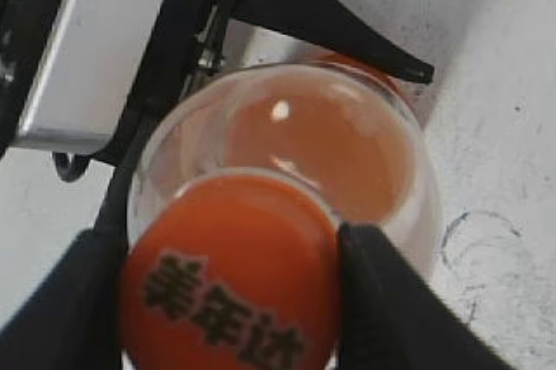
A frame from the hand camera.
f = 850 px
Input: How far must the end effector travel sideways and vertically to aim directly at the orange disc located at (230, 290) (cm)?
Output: left by 0 cm, up by 1 cm
